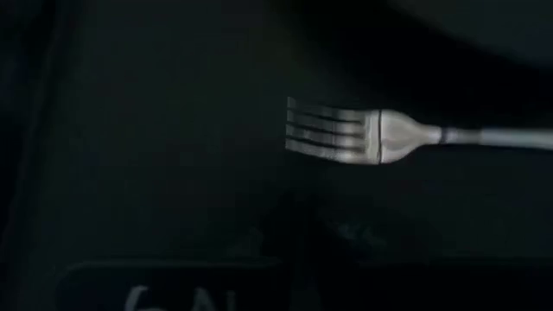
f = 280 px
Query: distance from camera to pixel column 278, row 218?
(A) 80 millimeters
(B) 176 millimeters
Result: (A)
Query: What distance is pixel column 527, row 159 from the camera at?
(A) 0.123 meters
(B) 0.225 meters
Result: (A)
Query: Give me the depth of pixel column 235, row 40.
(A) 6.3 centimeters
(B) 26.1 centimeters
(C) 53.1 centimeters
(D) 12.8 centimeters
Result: (D)
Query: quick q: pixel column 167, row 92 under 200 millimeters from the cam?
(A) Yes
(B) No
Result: (A)
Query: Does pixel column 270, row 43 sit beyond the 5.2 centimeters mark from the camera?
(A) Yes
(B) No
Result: (A)
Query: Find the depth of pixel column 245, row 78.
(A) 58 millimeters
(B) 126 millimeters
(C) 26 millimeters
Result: (B)
